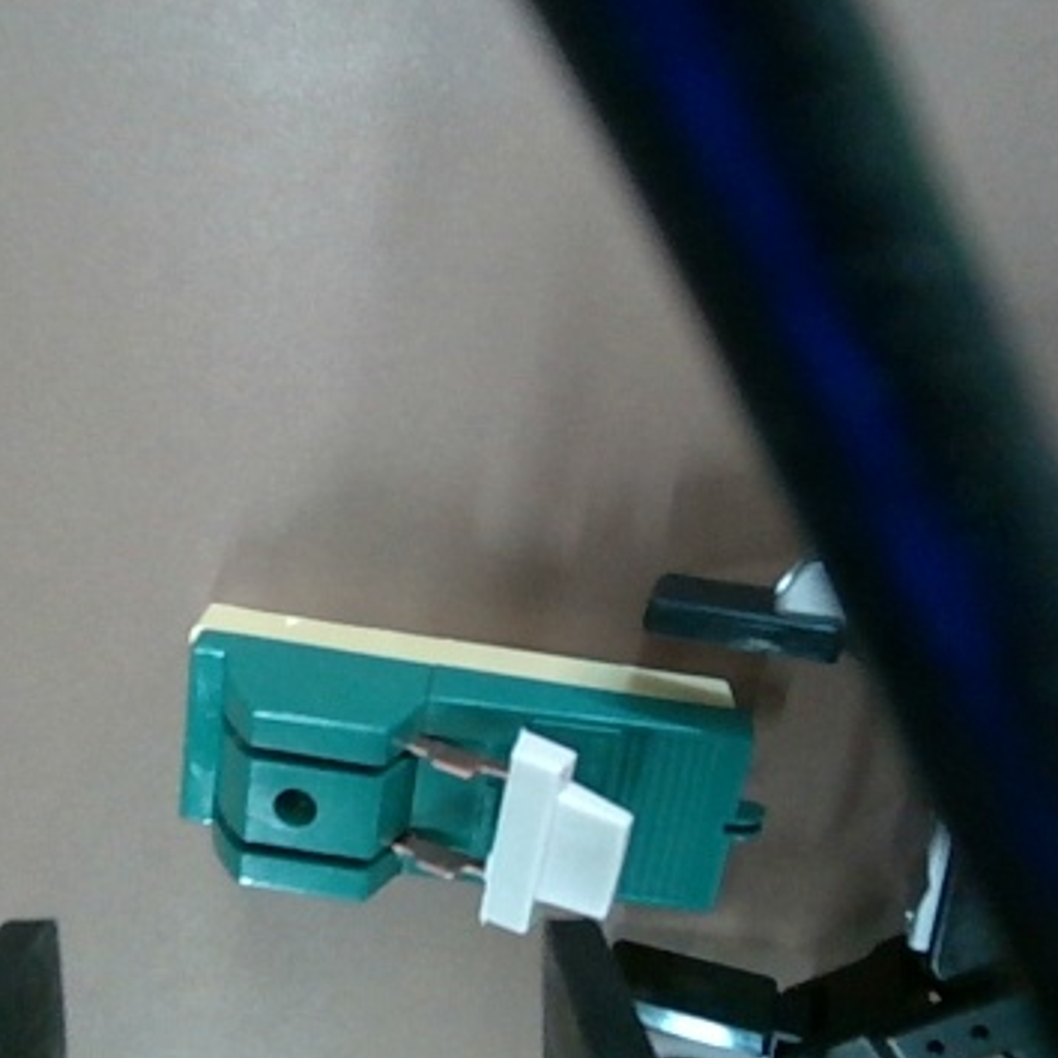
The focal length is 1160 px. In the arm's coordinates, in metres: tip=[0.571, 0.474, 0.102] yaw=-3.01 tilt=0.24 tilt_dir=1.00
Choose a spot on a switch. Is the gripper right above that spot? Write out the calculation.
Switch: at (461, 796)
Going straight down, the gripper lands at: (365, 776)
Error right in the image ≈ 0.018 m
Error up in the image ≈ -0.011 m
Image right, in the arm's axes = (cos(yaw), sin(yaw)) = (cos(-3.01), sin(-3.01)) = (-0.991, -0.131)
Image up, in the arm's axes = (-sin(yaw), cos(yaw)) = (0.131, -0.991)
Move = error right * image right + error up * image up = 0.018 * (-0.991, -0.131) + (-0.011) * (0.131, -0.991) = (-0.019, 0.009) m
Target = tip + move = (0.571, 0.474) + (-0.019, 0.009) = (0.552, 0.483) m
Length of the move = sqrt((-0.019)^2 + 0.009^2) = 0.021 m
Lined up (within 0.02 m)? 0.021 >= 0.02, so no
